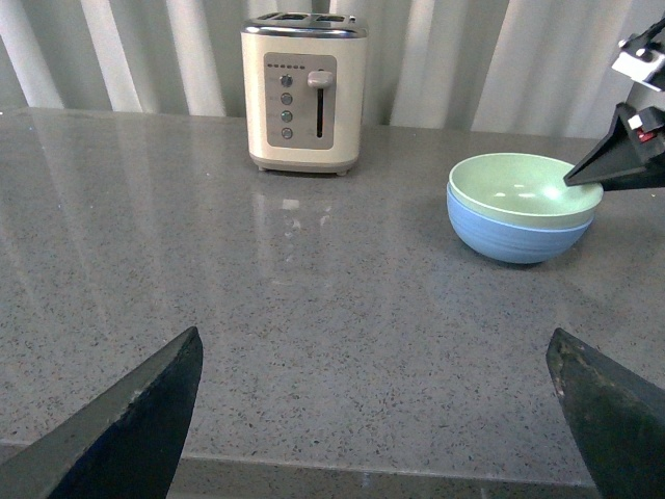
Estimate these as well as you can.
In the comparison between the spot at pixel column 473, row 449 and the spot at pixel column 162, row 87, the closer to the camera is the spot at pixel column 473, row 449.
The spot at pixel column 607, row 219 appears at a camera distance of 0.491 metres.
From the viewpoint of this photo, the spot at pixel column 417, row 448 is 0.235 metres away.
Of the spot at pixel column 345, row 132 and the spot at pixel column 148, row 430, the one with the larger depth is the spot at pixel column 345, row 132.
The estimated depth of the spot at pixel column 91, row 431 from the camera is 0.066 metres.
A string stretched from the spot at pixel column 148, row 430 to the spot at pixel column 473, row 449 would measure 0.213 metres.
